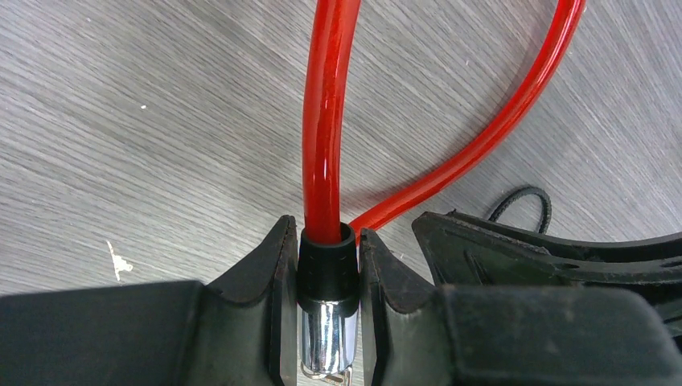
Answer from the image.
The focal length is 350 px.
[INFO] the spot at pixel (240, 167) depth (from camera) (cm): 17.9
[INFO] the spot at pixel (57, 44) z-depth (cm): 13.7
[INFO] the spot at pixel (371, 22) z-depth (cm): 17.3
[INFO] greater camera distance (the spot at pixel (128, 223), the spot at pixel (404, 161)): spot at pixel (404, 161)
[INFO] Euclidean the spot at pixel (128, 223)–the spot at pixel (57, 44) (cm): 8.2
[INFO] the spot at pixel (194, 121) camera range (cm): 16.4
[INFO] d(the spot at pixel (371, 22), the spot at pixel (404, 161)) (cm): 7.9
